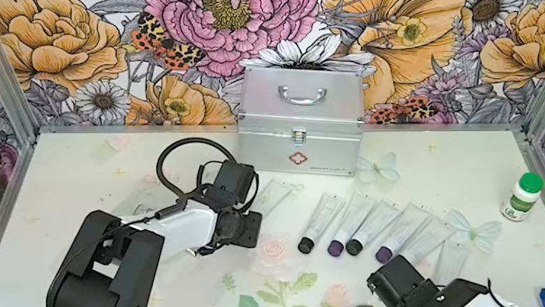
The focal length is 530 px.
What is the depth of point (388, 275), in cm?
71.6
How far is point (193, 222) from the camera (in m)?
0.710
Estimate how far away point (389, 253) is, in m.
1.003
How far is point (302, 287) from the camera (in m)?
0.982
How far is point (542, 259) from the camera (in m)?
1.021
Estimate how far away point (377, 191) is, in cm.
113.3
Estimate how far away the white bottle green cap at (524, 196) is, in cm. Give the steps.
True span: about 10.7 cm
Edges: (510, 219), (539, 173)
Span in pixels = sqrt((539 - 510)^2 + (219 - 173)^2) = 54 px
Depth = focal length * true span / span in pixels = 530 * 10.7 / 54 = 105.0 cm
